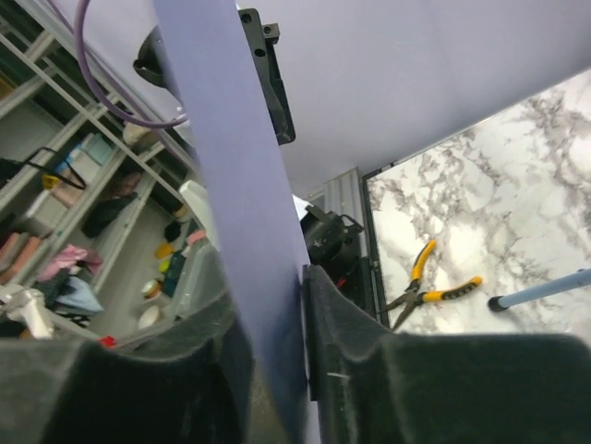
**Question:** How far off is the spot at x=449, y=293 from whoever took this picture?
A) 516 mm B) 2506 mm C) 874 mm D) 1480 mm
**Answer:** A) 516 mm

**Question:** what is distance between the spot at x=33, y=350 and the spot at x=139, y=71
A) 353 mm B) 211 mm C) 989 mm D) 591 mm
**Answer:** A) 353 mm

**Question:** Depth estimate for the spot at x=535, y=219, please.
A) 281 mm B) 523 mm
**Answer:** B) 523 mm

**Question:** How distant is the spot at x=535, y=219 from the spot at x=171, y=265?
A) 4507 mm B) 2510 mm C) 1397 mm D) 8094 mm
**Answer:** B) 2510 mm

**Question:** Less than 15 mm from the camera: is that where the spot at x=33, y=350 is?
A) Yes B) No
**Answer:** B) No

